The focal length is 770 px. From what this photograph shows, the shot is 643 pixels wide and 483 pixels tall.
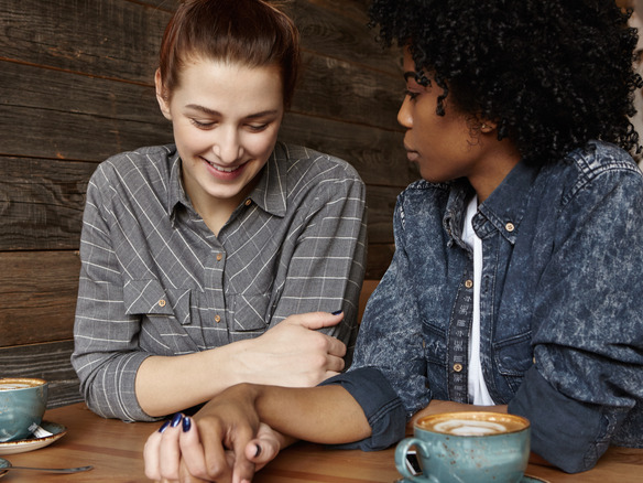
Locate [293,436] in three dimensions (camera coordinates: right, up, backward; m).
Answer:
(-0.03, -0.24, -0.95)

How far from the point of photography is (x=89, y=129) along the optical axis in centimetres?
170

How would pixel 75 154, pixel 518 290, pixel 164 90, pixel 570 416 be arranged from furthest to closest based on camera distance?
1. pixel 75 154
2. pixel 164 90
3. pixel 518 290
4. pixel 570 416

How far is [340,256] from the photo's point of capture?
1.39 metres

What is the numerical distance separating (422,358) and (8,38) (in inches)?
41.0

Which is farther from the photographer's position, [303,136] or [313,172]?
[303,136]

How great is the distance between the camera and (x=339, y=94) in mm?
2468

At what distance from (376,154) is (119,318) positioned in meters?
1.49

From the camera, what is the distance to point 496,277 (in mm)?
1111

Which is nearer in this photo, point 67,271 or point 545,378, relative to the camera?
point 545,378

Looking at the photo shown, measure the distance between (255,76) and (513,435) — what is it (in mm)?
768

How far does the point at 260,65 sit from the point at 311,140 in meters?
1.08

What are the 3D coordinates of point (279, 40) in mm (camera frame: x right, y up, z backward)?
(-73, 345, -1313)

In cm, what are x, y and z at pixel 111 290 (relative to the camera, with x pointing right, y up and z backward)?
(-37, -9, -134)

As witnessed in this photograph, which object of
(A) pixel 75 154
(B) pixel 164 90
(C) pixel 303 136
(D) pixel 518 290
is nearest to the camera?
(D) pixel 518 290

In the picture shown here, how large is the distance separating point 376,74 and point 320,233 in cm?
138

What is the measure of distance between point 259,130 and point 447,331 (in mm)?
465

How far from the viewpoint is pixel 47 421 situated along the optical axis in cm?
107

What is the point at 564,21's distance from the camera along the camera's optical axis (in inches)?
40.4

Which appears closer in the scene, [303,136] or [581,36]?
[581,36]

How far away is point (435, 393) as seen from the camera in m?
1.21

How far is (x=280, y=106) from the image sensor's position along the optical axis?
1336mm

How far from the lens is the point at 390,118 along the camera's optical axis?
2.71 meters
